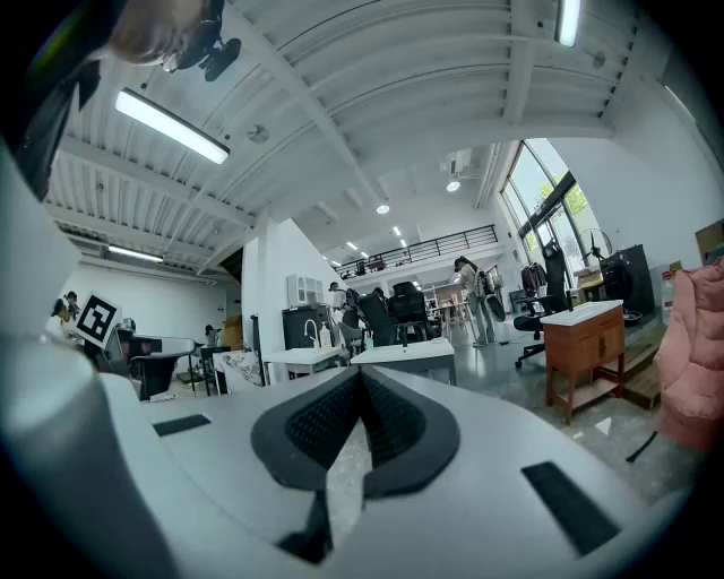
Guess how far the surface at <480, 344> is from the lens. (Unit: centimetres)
242.6
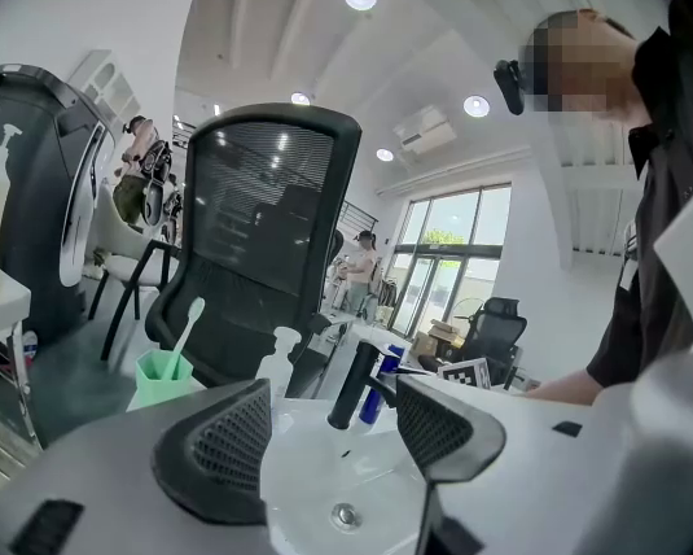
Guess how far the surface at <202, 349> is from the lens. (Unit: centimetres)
35.3
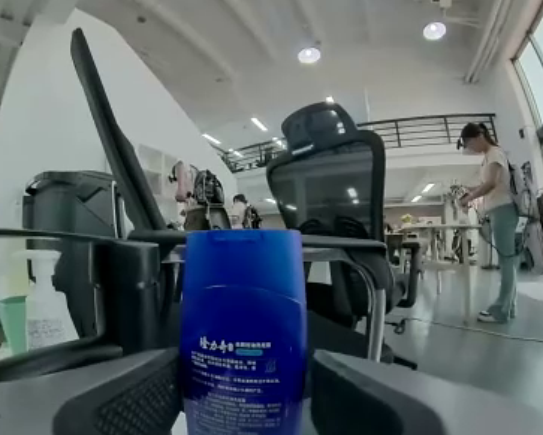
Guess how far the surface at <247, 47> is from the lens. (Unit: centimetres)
536.4
